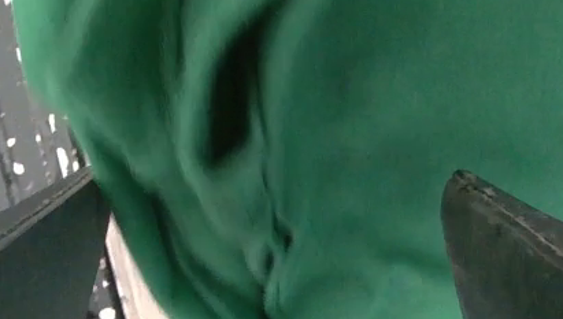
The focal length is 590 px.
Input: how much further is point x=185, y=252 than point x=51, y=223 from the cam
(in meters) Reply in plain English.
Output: Depth difference is 0.036 meters.
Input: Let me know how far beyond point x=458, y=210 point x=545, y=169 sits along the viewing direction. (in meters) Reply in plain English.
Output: Estimated 0.029 meters.
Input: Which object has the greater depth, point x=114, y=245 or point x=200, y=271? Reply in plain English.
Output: Point x=114, y=245 lies farther out.
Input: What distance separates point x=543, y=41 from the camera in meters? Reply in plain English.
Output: I'd estimate 0.153 meters.
